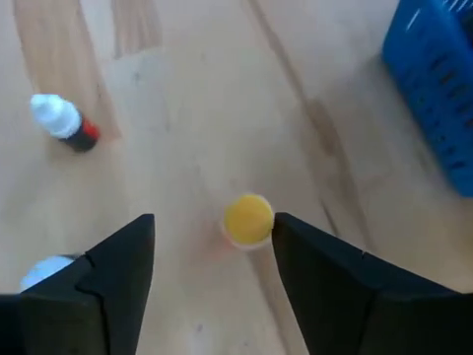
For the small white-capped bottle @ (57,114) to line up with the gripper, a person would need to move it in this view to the right.
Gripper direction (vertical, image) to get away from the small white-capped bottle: down.
